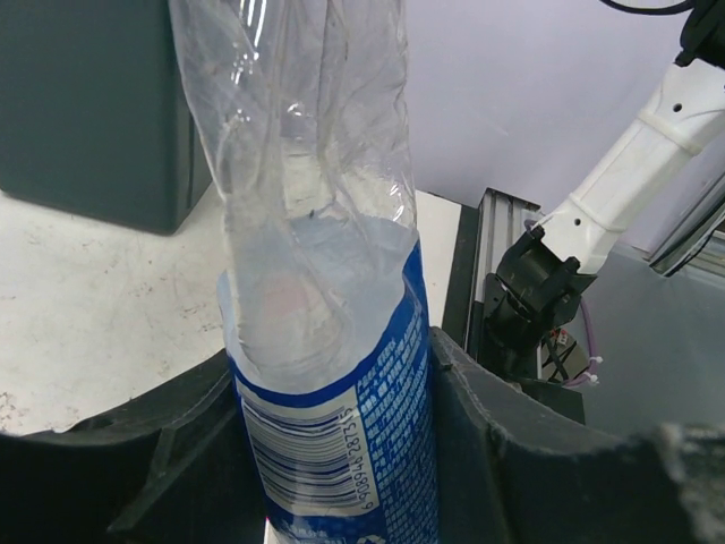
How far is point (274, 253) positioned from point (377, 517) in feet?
0.21

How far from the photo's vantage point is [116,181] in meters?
0.52

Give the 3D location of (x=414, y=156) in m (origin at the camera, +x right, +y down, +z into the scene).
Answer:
(0.084, -0.187, 0.800)

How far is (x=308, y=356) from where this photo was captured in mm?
90

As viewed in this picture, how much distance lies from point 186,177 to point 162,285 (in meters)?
0.12

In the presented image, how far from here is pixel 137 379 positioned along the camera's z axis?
44.8 cm

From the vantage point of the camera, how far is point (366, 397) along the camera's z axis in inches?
3.83

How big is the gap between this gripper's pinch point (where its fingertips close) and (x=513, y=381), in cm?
44.1

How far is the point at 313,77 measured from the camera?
9.0cm

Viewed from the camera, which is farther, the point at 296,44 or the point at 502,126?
the point at 502,126

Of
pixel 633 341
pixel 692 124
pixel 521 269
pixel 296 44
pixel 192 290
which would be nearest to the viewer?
pixel 296 44

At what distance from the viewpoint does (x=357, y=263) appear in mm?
98

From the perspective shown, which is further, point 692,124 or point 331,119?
point 692,124

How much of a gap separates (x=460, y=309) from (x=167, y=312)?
0.34 meters

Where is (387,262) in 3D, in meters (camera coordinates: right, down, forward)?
(0.005, -0.002, 0.102)

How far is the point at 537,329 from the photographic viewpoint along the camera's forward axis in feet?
1.72

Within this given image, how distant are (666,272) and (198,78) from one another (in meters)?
0.84

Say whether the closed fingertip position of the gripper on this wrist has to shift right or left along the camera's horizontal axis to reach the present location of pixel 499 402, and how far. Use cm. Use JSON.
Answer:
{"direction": "right", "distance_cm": 2.8}

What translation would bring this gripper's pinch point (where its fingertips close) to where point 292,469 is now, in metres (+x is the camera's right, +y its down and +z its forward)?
(-0.011, 0.023, -0.047)

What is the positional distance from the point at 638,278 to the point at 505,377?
0.35m

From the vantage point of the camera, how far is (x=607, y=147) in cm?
71.8

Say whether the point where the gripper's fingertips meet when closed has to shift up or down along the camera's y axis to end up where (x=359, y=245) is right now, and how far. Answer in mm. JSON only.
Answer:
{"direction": "up", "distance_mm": 24}

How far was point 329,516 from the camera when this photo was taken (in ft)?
0.35

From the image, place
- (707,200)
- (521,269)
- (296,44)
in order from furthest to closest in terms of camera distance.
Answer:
1. (707,200)
2. (521,269)
3. (296,44)

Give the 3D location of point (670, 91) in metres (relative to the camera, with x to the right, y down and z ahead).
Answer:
(0.253, -0.149, 0.399)

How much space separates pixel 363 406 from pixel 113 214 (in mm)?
551

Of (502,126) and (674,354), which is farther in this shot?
(502,126)
